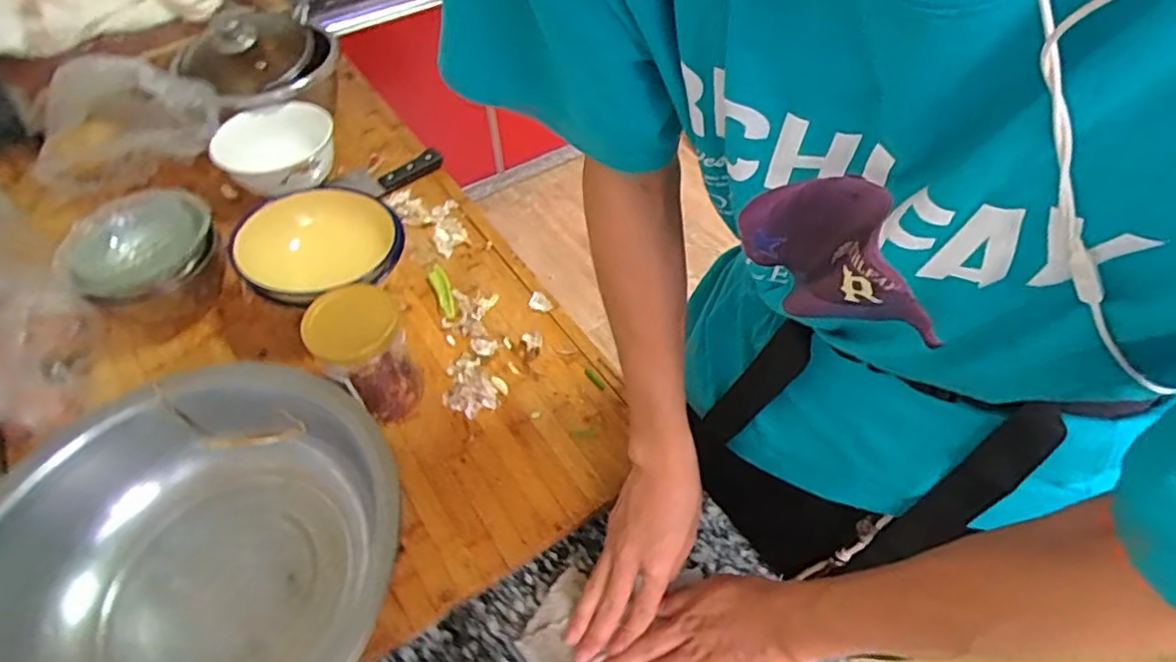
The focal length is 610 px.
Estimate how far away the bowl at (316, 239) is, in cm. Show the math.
Edge pixels: (236, 272), (398, 217)
True size: about 20.0 cm
Size in pixels = sqrt((398 - 236)^2 + (272 - 217)^2) = 171 px
Depth = focal length * true size / size in pixels = 610 * 20.0 / 171 = 71.3 cm
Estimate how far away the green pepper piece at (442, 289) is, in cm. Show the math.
Edge pixels: (433, 265), (454, 320)
True size: about 7.1 cm
Size in pixels = sqrt((454 - 433)^2 + (320 - 265)^2) = 59 px
Depth = focal length * true size / size in pixels = 610 * 7.1 / 59 = 73.4 cm
